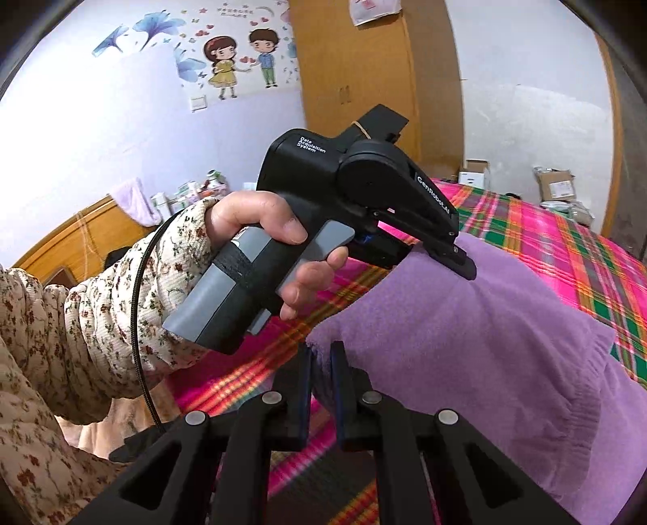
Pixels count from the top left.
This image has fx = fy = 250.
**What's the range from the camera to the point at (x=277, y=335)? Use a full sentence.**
As far as I can tell, the point at (x=277, y=335) is 235 mm from the camera.

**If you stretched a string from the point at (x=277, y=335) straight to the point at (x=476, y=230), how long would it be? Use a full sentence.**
Going straight from the point at (x=277, y=335) to the point at (x=476, y=230) covers 356 mm.

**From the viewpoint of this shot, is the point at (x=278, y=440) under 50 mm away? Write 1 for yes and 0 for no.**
0

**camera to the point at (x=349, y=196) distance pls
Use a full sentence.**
The point at (x=349, y=196) has a depth from the camera of 132 mm.

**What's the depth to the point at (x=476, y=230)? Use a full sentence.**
As far as I can tell, the point at (x=476, y=230) is 356 mm from the camera.

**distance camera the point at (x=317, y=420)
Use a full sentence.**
The distance between the lens and the point at (x=317, y=420) is 159 mm.

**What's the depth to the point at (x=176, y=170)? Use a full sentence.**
The depth of the point at (x=176, y=170) is 1088 mm.

